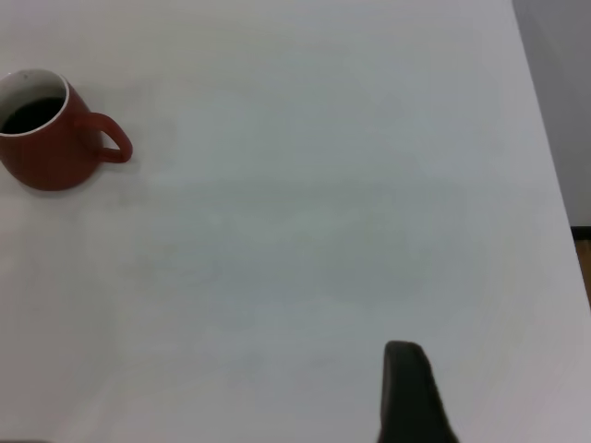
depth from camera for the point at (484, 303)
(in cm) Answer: 51.2
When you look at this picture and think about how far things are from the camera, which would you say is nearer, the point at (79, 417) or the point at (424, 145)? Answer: point at (79, 417)
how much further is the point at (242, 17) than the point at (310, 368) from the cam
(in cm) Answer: 21.0
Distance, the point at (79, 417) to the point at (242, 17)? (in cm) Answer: 48.5
